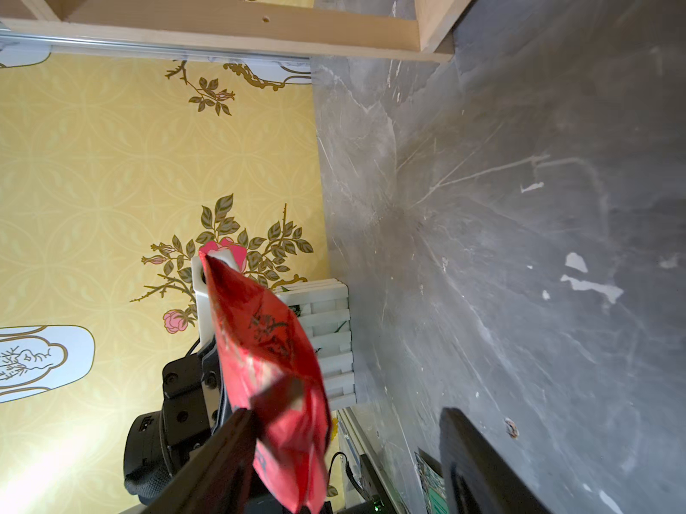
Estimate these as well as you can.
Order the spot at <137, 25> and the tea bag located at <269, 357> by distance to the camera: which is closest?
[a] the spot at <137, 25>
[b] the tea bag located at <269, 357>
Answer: b
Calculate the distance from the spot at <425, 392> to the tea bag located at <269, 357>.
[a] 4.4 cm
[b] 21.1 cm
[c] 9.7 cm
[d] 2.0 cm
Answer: b
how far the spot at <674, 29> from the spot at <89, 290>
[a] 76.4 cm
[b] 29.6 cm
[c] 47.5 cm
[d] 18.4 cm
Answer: a
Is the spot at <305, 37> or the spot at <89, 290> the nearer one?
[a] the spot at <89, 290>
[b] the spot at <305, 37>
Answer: b
